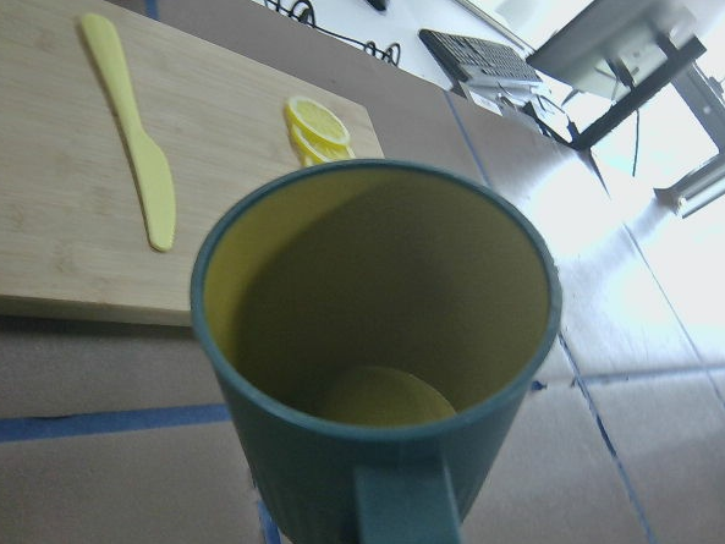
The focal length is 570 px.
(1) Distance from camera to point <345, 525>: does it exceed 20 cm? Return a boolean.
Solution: False
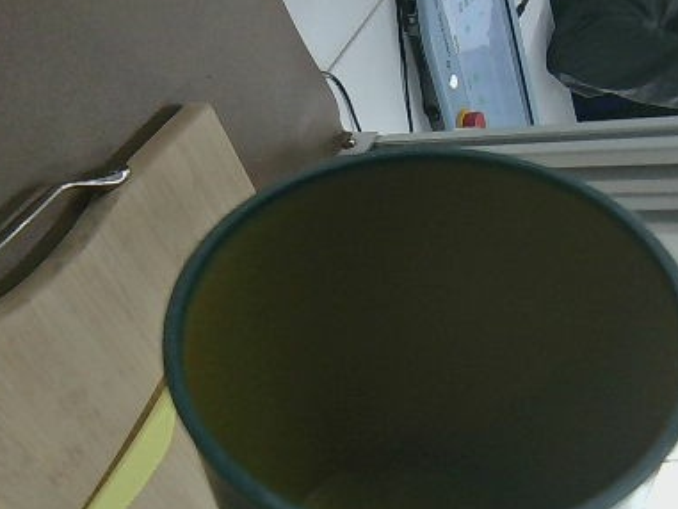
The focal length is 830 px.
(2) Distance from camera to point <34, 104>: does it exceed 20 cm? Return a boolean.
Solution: True
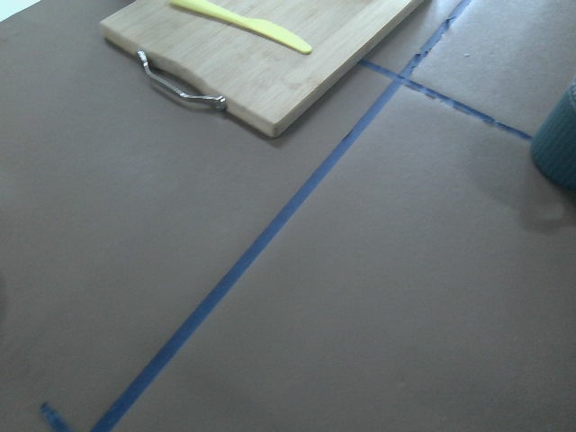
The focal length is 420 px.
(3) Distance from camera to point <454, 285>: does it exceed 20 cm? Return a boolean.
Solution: True
